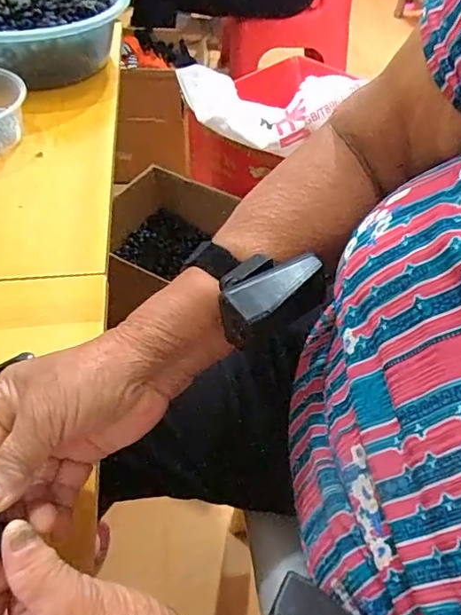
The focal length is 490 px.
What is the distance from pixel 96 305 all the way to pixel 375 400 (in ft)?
0.93

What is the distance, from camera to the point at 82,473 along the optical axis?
12.00 inches

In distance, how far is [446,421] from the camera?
0.18 metres

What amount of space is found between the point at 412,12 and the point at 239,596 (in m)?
2.56

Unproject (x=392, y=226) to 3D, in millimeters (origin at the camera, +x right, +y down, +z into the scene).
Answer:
(77, -38, 228)

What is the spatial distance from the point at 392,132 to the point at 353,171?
40 millimetres

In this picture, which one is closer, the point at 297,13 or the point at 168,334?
the point at 168,334

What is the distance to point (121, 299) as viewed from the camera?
30.41 inches

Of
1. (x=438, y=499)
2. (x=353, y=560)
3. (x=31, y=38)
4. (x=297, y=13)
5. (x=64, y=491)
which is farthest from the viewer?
(x=297, y=13)

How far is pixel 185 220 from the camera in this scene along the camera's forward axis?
3.398 feet

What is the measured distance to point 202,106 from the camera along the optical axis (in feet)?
2.83

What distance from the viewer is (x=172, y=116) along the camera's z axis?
1.24 meters

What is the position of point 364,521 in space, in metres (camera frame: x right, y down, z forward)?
(0.069, 0.108, 0.246)

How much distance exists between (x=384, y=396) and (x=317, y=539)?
0.411ft

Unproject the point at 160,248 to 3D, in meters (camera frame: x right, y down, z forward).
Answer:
(-0.141, -0.121, 1.018)

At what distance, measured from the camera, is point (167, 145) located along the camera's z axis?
1.29 metres

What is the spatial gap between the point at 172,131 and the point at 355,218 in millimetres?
1061

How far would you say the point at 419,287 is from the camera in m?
0.20

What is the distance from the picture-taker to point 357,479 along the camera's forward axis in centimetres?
25.5

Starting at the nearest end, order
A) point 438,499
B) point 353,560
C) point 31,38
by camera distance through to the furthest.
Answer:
point 438,499 < point 353,560 < point 31,38

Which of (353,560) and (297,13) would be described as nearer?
(353,560)

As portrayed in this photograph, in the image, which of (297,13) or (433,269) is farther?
(297,13)

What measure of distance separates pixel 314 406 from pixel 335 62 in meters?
1.68
